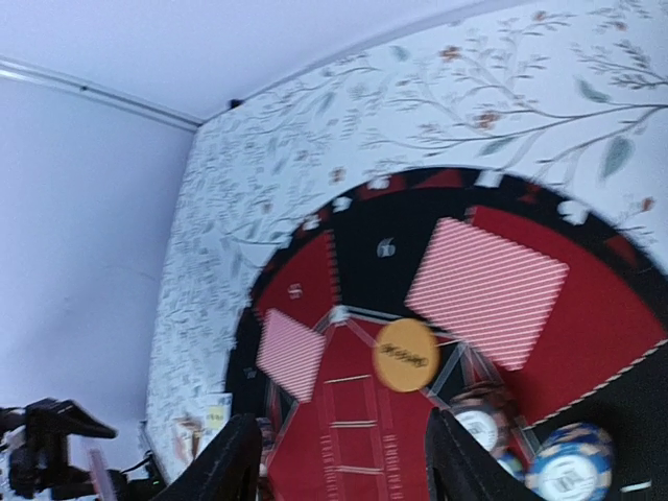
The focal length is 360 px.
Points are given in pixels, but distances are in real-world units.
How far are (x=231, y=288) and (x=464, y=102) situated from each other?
0.343 m

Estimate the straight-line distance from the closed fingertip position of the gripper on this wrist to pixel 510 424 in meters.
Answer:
0.120

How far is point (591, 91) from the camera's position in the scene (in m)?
0.158

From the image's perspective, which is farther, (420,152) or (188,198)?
(188,198)

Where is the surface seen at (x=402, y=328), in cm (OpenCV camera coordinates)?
(4.4, 5.3, 22.9)

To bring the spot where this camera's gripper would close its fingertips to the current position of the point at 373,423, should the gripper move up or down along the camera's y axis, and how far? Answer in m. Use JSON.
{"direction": "down", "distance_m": 0.073}

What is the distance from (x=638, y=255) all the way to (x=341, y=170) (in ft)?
0.802

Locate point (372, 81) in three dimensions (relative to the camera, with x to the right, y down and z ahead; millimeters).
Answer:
(34, -155, 307)

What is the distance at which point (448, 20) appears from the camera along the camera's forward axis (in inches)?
9.79

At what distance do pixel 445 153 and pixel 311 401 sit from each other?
8.85 inches

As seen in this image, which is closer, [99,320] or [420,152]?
[420,152]

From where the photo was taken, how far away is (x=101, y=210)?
64.1 cm

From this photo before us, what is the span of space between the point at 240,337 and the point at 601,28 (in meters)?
0.440

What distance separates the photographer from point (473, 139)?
218mm

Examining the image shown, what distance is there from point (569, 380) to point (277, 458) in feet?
0.906

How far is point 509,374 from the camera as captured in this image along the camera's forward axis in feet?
0.564

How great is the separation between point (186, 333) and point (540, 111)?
0.562 metres

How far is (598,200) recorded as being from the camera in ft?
0.499

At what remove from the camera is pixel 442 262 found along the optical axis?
0.720 feet

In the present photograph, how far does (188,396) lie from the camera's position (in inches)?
19.68

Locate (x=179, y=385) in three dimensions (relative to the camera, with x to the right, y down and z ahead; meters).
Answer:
(-0.268, 0.234, 0.538)

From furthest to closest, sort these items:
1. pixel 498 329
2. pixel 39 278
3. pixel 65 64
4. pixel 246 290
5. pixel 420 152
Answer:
pixel 39 278, pixel 65 64, pixel 246 290, pixel 420 152, pixel 498 329

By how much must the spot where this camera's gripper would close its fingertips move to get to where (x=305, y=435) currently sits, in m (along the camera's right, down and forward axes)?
(-0.028, 0.112, 0.189)

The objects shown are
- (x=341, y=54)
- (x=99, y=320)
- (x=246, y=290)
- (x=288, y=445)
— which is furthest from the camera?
(x=99, y=320)

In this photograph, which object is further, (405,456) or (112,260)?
(112,260)

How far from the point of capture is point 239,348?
1.277 feet

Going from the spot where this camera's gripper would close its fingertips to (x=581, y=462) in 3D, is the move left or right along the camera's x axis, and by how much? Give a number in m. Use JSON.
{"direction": "right", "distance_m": 0.110}
